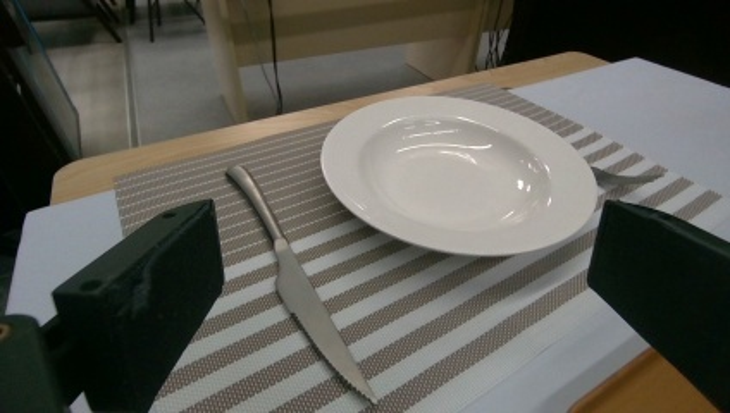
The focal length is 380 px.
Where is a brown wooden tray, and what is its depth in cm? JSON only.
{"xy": [653, 391], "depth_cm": 19.5}
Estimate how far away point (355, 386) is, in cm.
19.3
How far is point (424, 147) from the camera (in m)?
0.355
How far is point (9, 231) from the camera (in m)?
1.116
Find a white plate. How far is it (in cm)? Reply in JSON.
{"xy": [457, 172], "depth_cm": 33.4}
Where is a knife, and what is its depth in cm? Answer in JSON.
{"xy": [296, 284], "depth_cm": 24.1}
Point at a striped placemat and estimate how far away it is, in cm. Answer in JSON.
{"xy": [446, 317], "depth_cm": 23.0}
